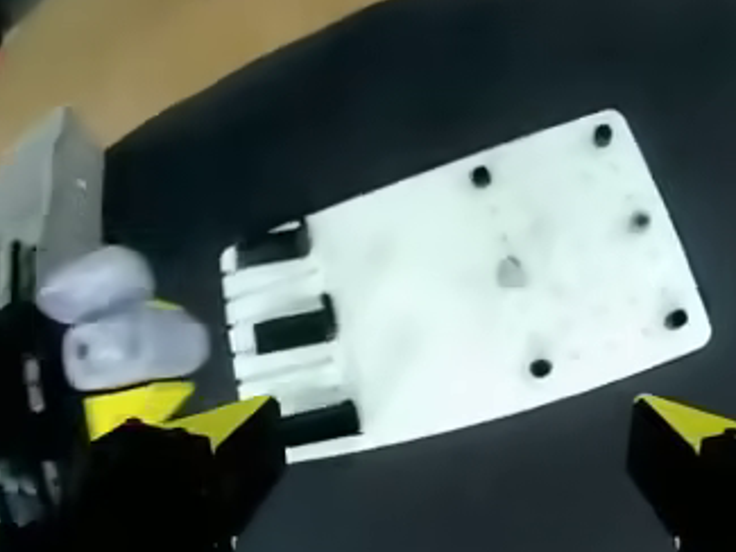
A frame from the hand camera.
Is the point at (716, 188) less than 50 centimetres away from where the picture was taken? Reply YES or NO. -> YES
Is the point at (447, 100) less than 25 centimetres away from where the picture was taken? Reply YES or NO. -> NO
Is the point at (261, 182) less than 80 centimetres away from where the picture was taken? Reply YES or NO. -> YES
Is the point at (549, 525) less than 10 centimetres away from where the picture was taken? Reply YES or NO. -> NO
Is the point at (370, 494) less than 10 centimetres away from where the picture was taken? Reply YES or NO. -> NO
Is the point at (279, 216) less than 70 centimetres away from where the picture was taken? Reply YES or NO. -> YES
